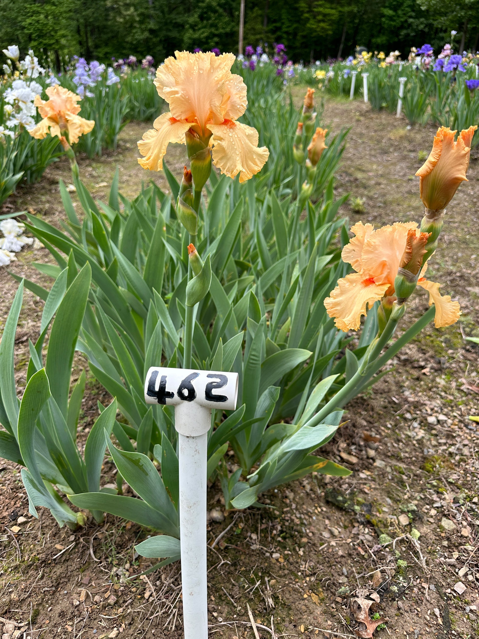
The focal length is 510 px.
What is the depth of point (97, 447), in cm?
72.2
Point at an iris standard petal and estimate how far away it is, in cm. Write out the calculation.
Location: (195, 86)
Opposite edges: (186, 119), (203, 53)
Size in pixels = √((203 - 186)² + (119 - 53)²) = 68 px
Actual size ≈ 7.4 cm
Depth = focal length × actual size / size in pixels = 510 × 7.4 / 68 = 55.5 cm
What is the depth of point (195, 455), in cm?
51.0
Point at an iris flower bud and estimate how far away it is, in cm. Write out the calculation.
Location: (410, 265)
Opposite edges: (399, 304), (419, 232)
Size in pixels = √((419 - 399)² + (304 - 232)²) = 75 px
Actual size ≈ 7.9 cm
Depth = focal length × actual size / size in pixels = 510 × 7.9 / 75 = 53.7 cm
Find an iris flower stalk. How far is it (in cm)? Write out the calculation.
Location: (202, 135)
Opposite edges: (189, 365), (204, 54)
Size in pixels = √((204 - 189)² + (365 - 54)²) = 311 px
Actual size ≈ 34.6 cm
Depth = focal length × actual size / size in pixels = 510 × 34.6 / 311 = 56.7 cm
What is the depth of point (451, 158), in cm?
54.4
